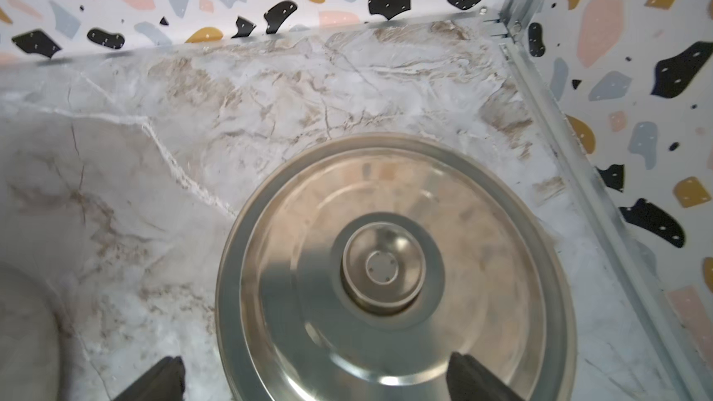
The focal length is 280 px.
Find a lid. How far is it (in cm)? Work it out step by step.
Location: (390, 263)
Edges: (216, 298), (569, 298)
Span in the image = 569 - 216 = 353 px
True span ≈ 26.4 cm
Depth = focal length * true span / span in the image = 280 * 26.4 / 353 = 20.9 cm
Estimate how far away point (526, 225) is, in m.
0.23
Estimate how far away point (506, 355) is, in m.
0.19
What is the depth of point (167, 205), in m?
0.27
